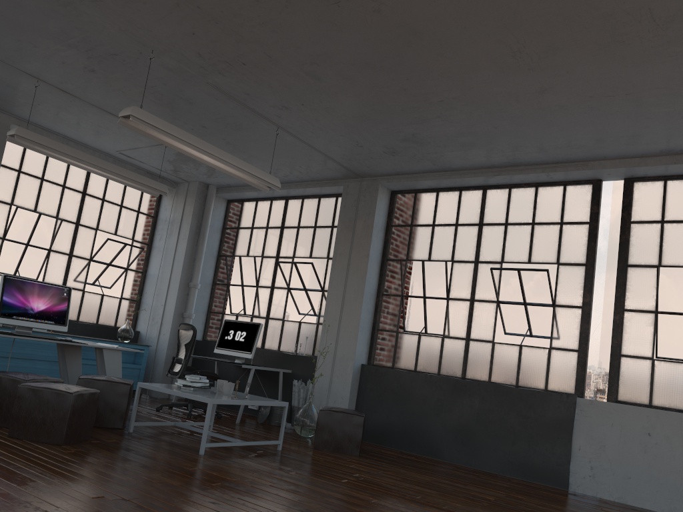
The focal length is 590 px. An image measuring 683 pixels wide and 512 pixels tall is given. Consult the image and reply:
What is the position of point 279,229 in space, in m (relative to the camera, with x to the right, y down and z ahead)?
(-0.92, -0.64, 8.75)

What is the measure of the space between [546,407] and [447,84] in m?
3.32

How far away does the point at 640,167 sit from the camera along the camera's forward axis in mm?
5759

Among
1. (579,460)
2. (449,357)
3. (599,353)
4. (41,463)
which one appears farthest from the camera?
(599,353)

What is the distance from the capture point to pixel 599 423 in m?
5.65

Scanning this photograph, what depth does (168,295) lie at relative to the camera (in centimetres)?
884

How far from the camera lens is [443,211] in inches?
285

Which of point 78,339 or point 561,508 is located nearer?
point 561,508

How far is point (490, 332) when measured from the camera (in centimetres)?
659

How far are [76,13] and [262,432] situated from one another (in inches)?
175

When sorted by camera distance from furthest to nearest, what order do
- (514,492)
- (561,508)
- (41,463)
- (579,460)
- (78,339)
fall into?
(78,339), (579,460), (514,492), (561,508), (41,463)

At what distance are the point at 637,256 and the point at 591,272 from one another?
0.45 m

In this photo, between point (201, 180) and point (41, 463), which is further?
point (201, 180)

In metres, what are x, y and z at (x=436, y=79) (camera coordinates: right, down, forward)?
(0.77, -1.58, 4.81)

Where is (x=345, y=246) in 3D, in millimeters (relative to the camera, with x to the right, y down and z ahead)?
(56, -335, 7574)

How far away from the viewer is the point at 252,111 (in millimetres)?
6017

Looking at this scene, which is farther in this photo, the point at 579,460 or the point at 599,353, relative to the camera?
the point at 599,353

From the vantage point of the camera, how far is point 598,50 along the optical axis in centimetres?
409

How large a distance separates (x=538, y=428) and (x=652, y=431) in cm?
102

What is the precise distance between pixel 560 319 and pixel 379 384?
221 centimetres

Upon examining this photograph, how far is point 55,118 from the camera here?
7.11 metres

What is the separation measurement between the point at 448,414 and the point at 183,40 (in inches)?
180

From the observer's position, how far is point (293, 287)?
27.4 ft
